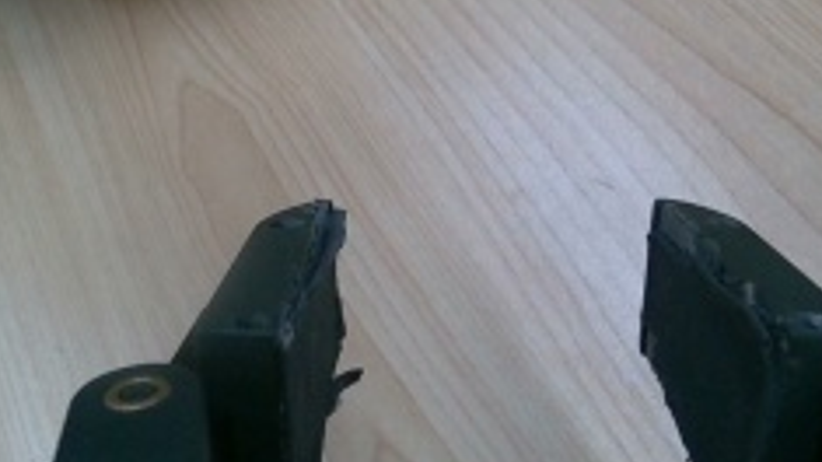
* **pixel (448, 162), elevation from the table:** 0.0 cm.
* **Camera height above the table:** 17.4 cm.
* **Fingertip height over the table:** 7.0 cm.
